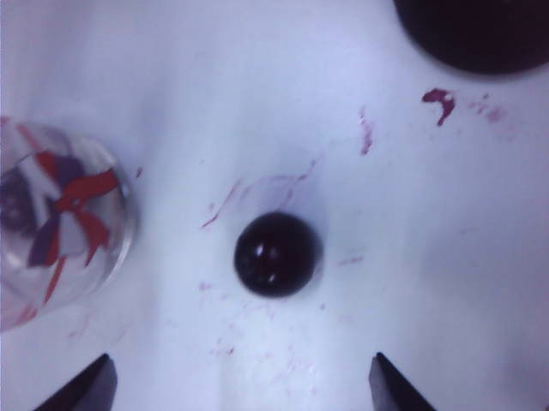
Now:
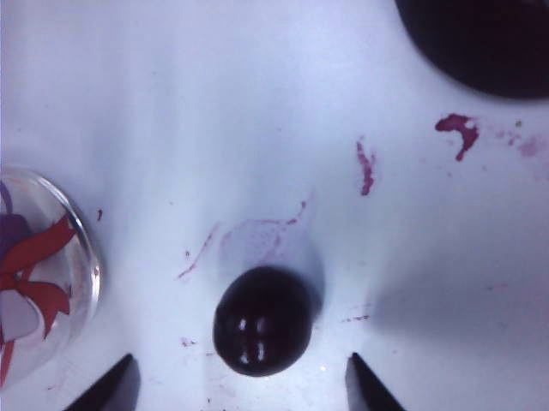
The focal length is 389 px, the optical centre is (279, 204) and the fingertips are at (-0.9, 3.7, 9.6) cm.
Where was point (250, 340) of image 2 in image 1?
[264, 264]
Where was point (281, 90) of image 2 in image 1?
[299, 71]
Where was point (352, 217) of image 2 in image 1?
[352, 172]
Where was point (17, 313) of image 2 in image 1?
[71, 234]
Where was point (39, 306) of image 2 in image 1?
[87, 234]
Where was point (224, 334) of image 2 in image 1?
[244, 258]
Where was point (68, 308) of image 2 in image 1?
[106, 244]
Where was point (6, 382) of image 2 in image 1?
[49, 300]
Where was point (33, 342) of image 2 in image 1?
[77, 267]
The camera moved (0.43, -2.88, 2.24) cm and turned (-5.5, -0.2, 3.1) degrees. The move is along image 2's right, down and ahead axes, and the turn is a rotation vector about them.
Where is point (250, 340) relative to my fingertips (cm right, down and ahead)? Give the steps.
Match in image 1: (264, 264)
Lens distortion: small
Without the rotation = (264, 264) rotated by (5.5, 0.2, -3.1) degrees = (268, 227)
Parallax in y = 227 - 340 = -113 px
Pixels from centre = 227 - 204 = 23 px
Depth = (focal length · move down - pixels from centre · move ahead) / parallax = (389 · (-2.88) - 23 · 2.24) / (-113) = (-1120.32 - 51.52) / (-113) = -1171.84 / (-113) = 10.4 cm
Right of the camera = (x - centre x) · depth / focal length = (250 - 279) · 10.4 / 389 = -0.8 cm
Down from the camera = (y - centre y) · depth / focal length = (340 - 204) · 10.4 / 389 = 3.6 cm
Offset = (right, down, depth) - fingertips = (-0.8, 3.6, 10.4) - (-0.9, 3.7, 9.6) = (0.1, -0.1, 0.8) cm
If I closed now, would that point be between the fingertips? maybe
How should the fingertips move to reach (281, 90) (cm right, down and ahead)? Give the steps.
Match in image 1: (299, 71)
Lens distortion: small
Without the rotation = (299, 71) rotated by (5.5, 0.2, -3.1) degrees = (293, 27)
Parallax in y = 27 - 90 = -63 px
Pixels from centre = 27 - 204 = -177 px
Depth = (focal length · move down - pixels from centre · move ahead) / parallax = (389 · (-2.88) - (-177) · 2.24) / (-63) = (-1120.32 - (-396.48)) / (-63) = -723.84 / (-63) = 11.5 cm
Right of the camera = (x - centre x) · depth / focal length = (281 - 279) · 11.5 / 389 = 0.1 cm
Down from the camera = (y - centre y) · depth / focal length = (90 - 204) · 11.5 / 389 = -3.4 cm
Offset = (right, down, depth) - fingertips = (0.1, -3.4, 11.5) - (-0.9, 3.7, 9.6) = (1.0, -7.1, 1.9) cm
If I closed now, would that point be between the fingertips? no
